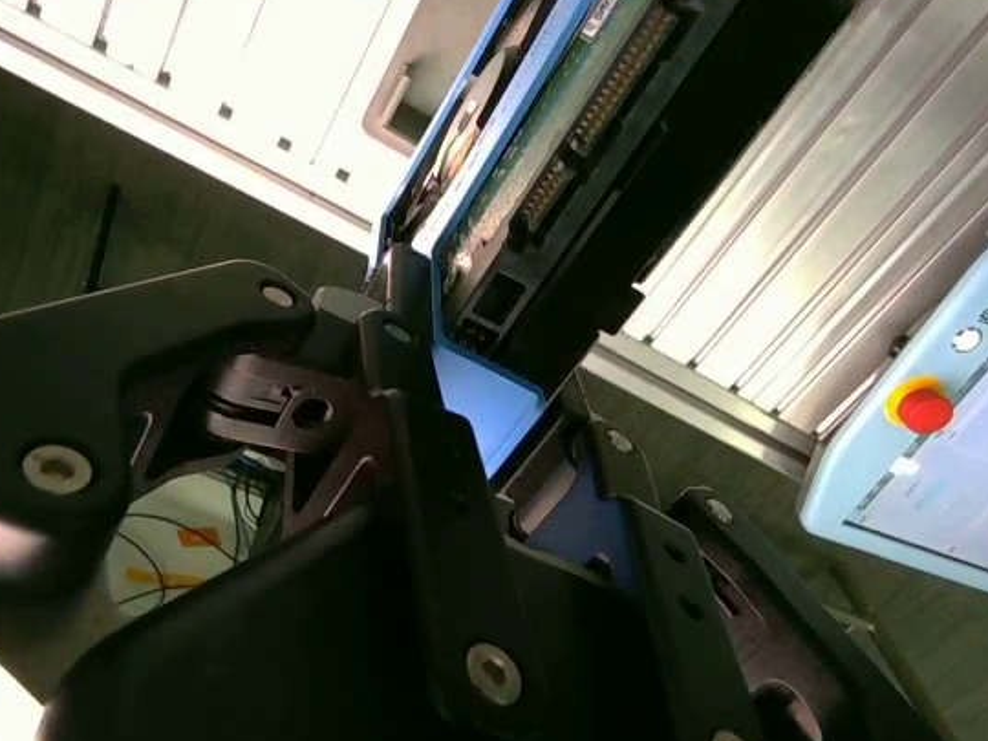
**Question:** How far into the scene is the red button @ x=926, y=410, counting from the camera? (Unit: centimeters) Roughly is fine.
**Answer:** 46

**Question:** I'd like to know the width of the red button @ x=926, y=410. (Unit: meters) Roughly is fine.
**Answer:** 0.03

